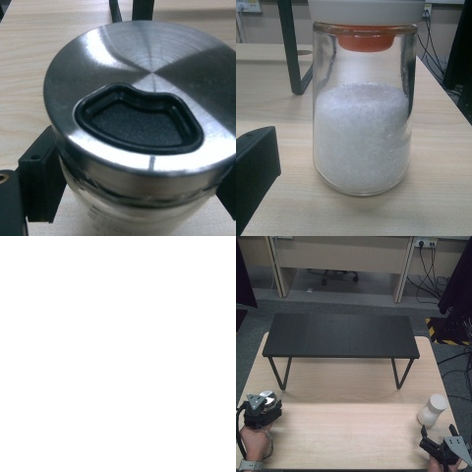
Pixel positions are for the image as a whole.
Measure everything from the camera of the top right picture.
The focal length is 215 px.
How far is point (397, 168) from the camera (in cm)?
13.5
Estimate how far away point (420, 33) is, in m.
1.47
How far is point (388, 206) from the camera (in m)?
0.14
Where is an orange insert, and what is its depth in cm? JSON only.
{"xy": [367, 40], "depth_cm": 9.7}
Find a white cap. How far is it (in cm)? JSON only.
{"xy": [367, 11], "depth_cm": 8.6}
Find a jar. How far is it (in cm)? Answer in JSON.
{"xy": [363, 109], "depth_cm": 11.2}
